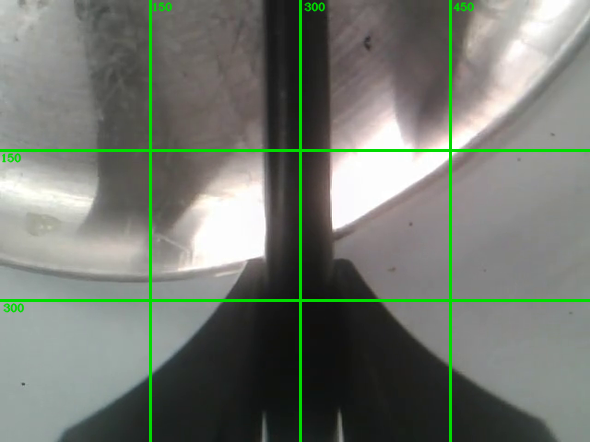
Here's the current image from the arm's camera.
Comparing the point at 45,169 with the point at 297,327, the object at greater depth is the point at 45,169.
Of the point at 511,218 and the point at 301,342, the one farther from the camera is the point at 511,218.
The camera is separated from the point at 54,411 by 172 millimetres.
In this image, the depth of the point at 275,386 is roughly 106 millimetres.
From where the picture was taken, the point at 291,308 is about 105 millimetres away.
